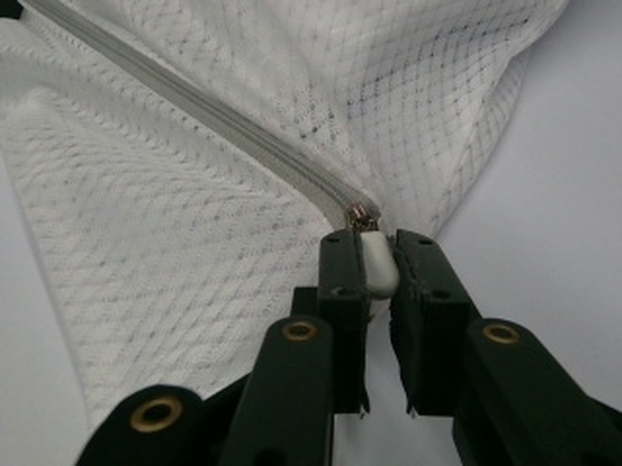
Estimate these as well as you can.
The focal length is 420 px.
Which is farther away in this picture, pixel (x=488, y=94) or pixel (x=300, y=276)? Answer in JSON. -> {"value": "pixel (x=488, y=94)"}
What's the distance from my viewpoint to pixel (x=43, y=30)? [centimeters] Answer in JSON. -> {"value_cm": 22.3}
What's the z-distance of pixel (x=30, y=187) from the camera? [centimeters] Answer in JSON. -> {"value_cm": 18.7}
